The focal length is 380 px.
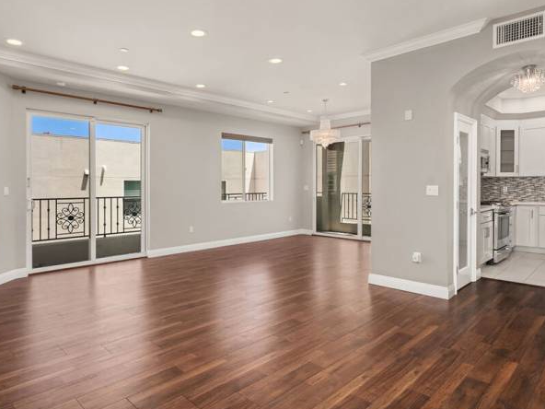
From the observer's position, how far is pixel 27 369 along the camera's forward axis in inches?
98.2

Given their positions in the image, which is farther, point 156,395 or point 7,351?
point 7,351

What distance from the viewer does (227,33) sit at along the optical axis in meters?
4.02

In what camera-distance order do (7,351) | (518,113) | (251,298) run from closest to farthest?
(7,351) → (251,298) → (518,113)

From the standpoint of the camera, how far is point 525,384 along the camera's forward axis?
96.6 inches

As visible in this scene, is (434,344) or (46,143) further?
(46,143)

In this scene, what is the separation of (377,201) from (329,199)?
4.68 meters

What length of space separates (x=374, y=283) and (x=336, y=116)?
5.03 metres

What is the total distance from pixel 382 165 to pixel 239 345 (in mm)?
2847

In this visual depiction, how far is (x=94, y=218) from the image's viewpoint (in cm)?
586

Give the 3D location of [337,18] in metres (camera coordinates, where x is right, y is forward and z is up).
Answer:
(0.63, 3.67, 1.81)

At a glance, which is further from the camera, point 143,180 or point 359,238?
point 359,238

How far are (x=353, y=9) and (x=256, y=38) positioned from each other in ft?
3.80

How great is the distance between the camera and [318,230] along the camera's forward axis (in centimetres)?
960

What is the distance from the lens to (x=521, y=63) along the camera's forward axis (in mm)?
3958

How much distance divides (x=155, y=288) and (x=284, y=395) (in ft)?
8.95

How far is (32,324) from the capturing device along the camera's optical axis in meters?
3.32

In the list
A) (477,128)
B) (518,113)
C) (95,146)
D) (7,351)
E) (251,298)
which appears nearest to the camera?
(7,351)

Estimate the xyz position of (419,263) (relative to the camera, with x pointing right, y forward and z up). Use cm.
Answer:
(168, 443, -68)

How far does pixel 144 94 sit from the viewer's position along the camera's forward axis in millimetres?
5960

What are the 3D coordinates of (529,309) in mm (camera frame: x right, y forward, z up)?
(2552, 3909, -1045)

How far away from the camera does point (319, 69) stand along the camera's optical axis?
533 cm

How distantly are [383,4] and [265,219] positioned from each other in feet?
19.6
